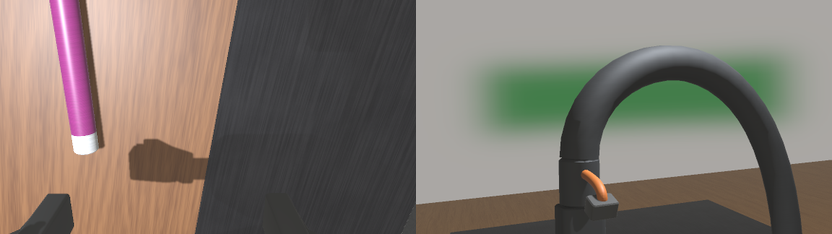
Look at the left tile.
tool tip to the marker at pixel (70, 46), in tool frame
A rough figure will do. Left 68 millimeters; up 65 millimeters; forward 89 millimeters.
